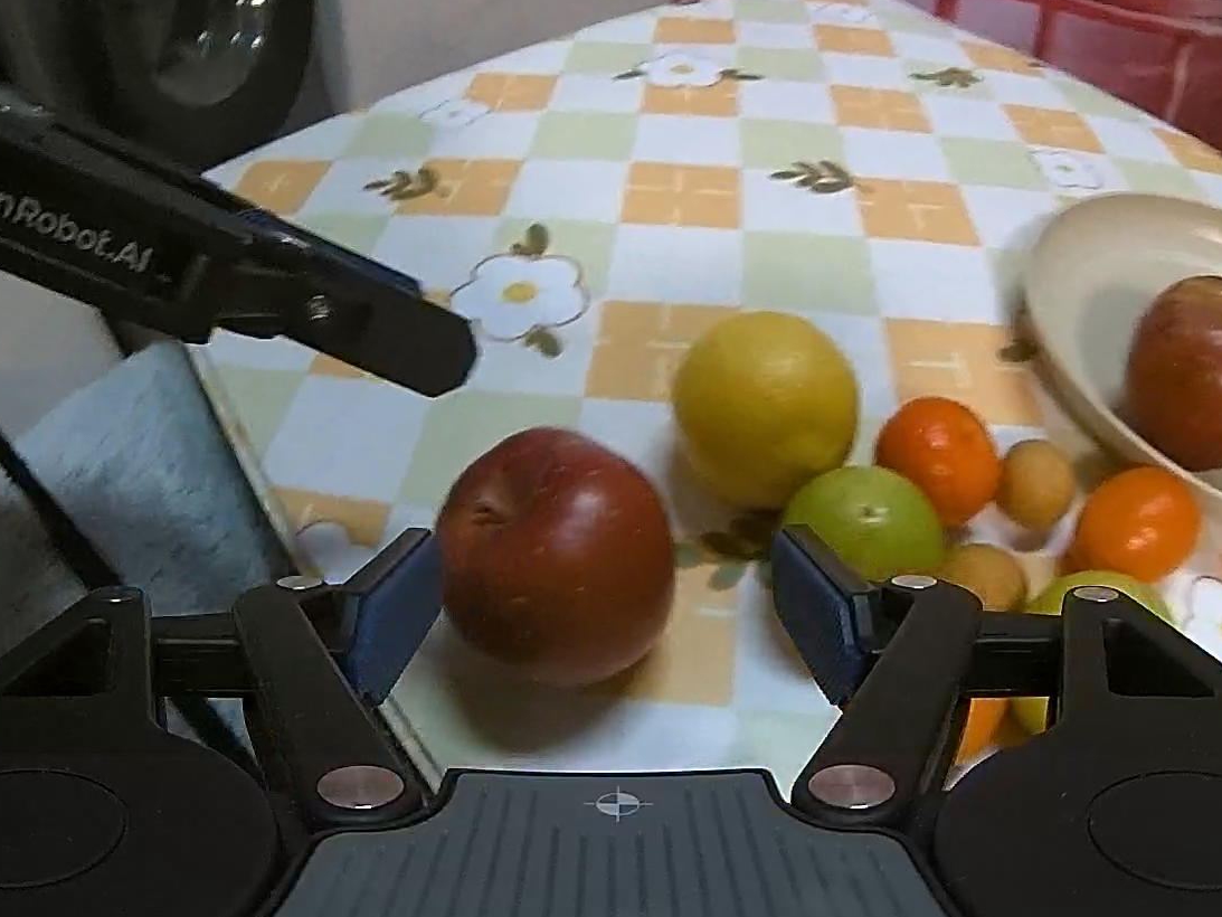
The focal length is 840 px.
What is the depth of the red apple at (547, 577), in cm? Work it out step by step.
Real size ≈ 5.2 cm
Edge pixels: (503, 662), (613, 452)
Size in pixels = √((613 - 503)² + (662 - 452)²) = 237 px
Depth = focal length × real size / size in pixels = 840 × 5.2 / 237 = 18.4 cm
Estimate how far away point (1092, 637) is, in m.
0.075
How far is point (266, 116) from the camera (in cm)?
112.0
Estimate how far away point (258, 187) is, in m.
0.424
